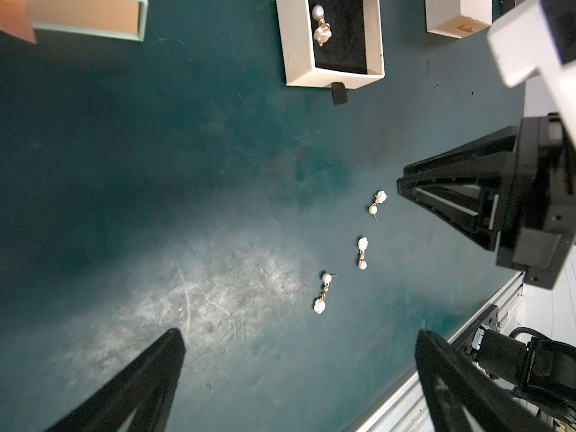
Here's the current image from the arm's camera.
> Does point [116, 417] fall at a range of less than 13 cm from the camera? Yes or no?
Yes.
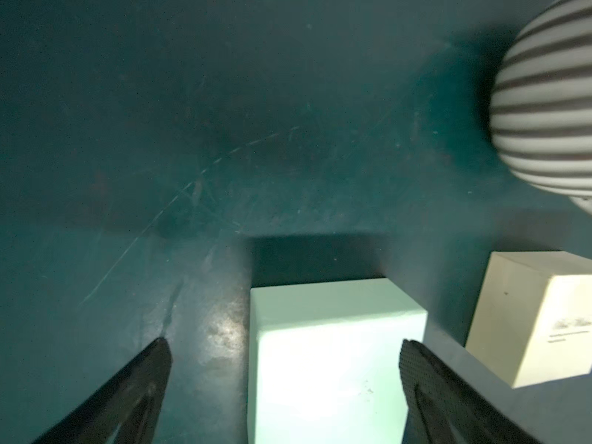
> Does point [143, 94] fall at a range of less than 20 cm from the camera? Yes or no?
Yes.
